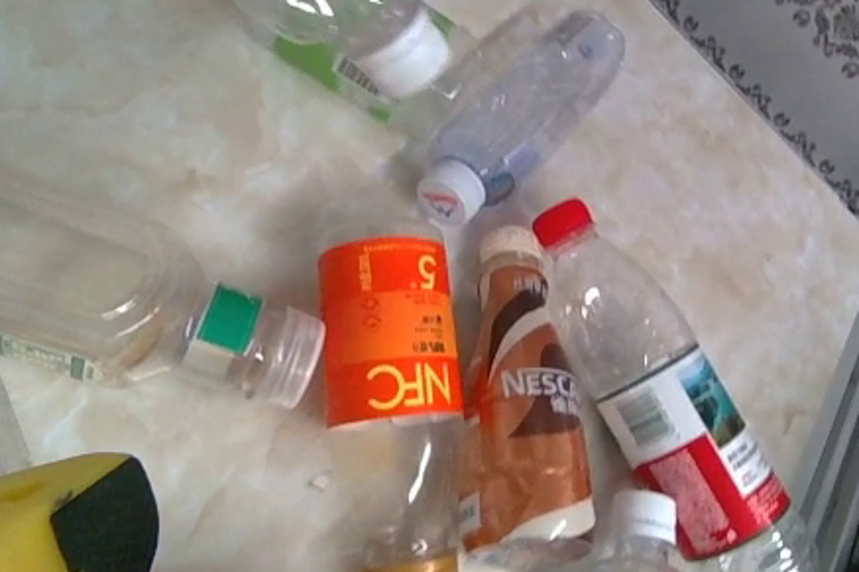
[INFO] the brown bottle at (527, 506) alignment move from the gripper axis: 3 mm to the left; 174 mm down.
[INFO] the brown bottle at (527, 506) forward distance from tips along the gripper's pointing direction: 164 mm.
